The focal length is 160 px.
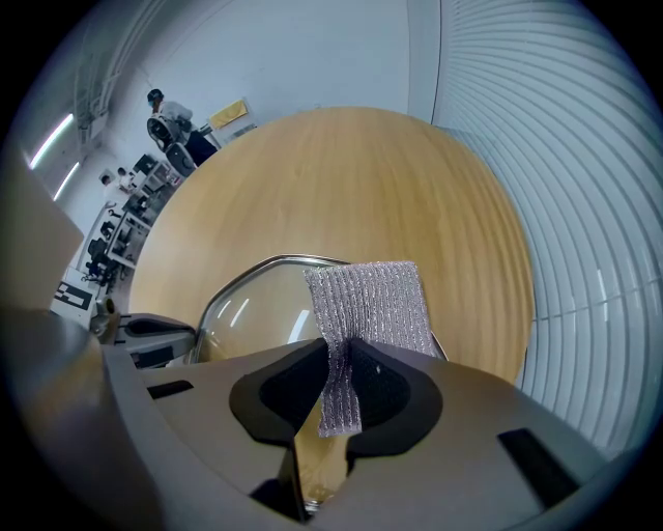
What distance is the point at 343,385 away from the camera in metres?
0.10

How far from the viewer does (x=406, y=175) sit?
212 millimetres

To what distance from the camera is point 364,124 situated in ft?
1.02

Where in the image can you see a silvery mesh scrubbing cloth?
(370, 308)

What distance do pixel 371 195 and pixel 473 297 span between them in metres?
0.18

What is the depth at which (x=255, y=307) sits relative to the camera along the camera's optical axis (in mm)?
169

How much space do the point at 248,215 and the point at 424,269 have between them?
27.2cm

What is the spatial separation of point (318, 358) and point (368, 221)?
15.7 cm

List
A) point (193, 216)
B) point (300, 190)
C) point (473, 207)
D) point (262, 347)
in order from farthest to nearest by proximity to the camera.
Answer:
point (193, 216) → point (300, 190) → point (473, 207) → point (262, 347)

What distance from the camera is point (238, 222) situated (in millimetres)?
237

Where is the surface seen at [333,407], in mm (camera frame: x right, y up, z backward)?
(-3, -109, -94)

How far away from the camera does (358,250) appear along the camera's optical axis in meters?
0.17

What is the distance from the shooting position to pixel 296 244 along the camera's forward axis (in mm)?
194

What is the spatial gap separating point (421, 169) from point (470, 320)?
8.97 inches

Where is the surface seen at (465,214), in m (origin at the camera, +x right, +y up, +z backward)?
(0.170, 0.064, -0.169)

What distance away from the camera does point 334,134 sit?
307 mm

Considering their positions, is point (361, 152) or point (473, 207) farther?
point (361, 152)

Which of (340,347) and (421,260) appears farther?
(421,260)
